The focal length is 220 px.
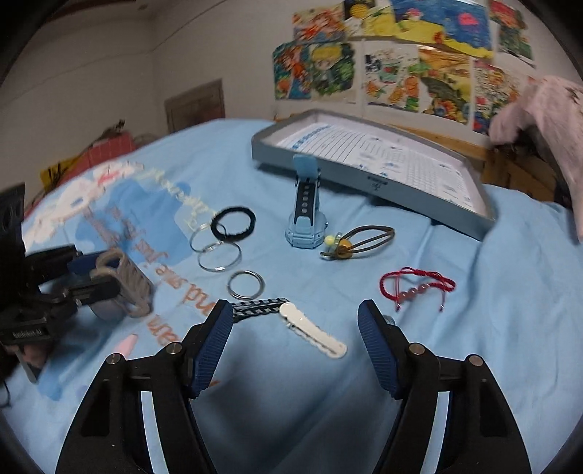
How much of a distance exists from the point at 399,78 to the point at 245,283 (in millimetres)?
1112

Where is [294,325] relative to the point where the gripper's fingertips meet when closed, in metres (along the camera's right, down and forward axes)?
(0.000, 0.017, 0.016)

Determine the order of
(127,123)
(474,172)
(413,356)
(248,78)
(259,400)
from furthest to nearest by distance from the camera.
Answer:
1. (127,123)
2. (248,78)
3. (474,172)
4. (259,400)
5. (413,356)

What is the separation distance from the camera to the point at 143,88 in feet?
4.947

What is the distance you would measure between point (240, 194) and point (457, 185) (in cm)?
34.6

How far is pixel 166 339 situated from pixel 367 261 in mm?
176

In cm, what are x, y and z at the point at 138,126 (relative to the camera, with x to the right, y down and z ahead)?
(-160.4, -124.4, 166.8)

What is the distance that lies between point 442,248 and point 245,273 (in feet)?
0.668

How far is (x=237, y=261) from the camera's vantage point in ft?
0.680

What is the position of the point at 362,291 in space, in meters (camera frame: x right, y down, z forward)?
(0.054, 0.035, 0.168)

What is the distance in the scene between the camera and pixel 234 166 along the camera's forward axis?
0.322 meters

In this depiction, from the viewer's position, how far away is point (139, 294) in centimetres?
15.2

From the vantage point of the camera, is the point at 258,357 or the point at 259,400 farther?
the point at 258,357

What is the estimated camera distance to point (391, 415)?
8.7 cm

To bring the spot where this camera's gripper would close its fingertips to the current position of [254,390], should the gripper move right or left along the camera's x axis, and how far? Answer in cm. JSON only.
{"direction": "left", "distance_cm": 2.3}

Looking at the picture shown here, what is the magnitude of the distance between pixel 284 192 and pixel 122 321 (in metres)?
0.240

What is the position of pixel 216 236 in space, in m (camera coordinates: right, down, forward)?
(-0.083, -0.011, 0.234)

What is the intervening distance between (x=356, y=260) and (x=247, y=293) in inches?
3.95

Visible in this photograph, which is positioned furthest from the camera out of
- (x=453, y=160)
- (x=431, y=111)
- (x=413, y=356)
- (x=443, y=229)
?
(x=431, y=111)

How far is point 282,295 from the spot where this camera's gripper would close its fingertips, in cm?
4.7

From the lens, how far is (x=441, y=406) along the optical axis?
8.4 centimetres

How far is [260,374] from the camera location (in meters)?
0.117

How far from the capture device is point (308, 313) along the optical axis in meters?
0.156

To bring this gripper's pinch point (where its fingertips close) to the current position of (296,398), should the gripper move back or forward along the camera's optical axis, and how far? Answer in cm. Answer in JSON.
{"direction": "back", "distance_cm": 2.4}

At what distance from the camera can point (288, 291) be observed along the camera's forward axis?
178 millimetres

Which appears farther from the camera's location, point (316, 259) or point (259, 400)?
point (316, 259)

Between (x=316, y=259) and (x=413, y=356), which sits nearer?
(x=413, y=356)
